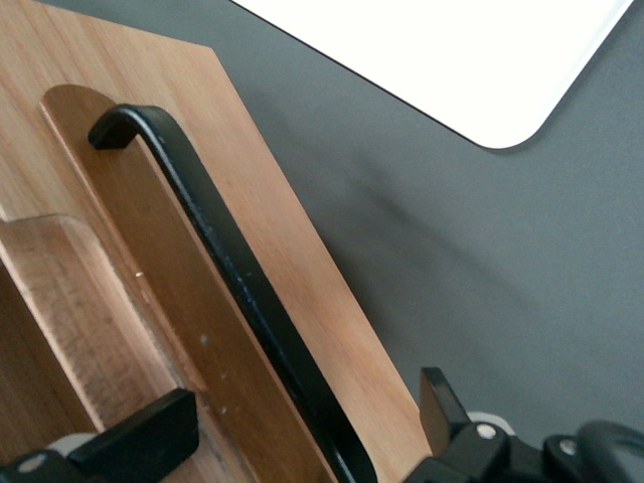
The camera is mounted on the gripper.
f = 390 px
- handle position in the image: (226, 257)
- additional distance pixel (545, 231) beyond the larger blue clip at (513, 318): not in the image
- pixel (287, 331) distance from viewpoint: 13.9 centimeters
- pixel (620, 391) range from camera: 33.2 centimeters
